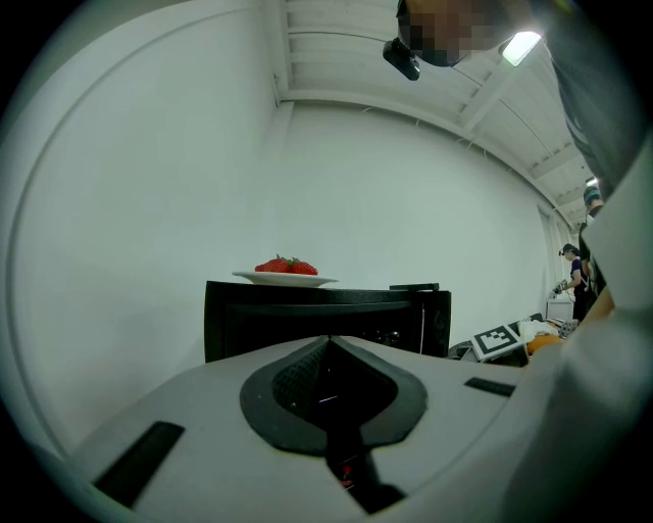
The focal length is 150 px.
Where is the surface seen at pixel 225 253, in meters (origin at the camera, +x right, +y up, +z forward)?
(-0.492, 0.033, 0.660)

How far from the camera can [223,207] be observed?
61.8 cm

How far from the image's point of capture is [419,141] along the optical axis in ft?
3.656

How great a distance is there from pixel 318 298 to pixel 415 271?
3.287ft

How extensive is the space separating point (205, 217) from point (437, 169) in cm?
170.1

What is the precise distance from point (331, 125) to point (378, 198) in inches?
31.19

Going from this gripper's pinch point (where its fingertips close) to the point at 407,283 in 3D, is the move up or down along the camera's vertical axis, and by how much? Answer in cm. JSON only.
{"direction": "down", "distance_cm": 9.9}

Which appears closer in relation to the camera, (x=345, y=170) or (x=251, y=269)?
(x=251, y=269)

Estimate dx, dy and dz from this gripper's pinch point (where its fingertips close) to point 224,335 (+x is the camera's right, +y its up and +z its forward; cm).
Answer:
(-10.9, -2.0, 1.6)

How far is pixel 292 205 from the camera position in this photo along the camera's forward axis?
95.6 cm

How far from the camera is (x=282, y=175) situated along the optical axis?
0.971 metres

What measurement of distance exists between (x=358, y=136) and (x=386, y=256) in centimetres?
102.3

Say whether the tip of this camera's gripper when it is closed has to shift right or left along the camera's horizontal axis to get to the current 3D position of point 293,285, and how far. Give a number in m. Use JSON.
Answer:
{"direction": "left", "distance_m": 0.047}

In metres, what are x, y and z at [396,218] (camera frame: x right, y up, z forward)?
(0.473, 0.298, 1.002)

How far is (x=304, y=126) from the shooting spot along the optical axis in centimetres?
104.3

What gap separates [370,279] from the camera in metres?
0.945

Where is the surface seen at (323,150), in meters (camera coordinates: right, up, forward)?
(-0.034, 0.838, 1.025)

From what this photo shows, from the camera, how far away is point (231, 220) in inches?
27.05

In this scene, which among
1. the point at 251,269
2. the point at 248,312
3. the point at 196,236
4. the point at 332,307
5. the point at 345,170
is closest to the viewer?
the point at 248,312

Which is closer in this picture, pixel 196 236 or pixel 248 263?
pixel 196 236

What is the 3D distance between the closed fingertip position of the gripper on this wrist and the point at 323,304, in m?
0.073

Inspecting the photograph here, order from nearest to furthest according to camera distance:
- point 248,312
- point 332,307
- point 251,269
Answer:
point 248,312
point 332,307
point 251,269

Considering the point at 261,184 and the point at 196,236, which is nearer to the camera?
the point at 196,236

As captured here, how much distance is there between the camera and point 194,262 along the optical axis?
460mm

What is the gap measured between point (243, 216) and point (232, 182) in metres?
0.204

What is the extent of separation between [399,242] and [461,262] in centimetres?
60.5

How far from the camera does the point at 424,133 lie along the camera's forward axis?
1.138 meters
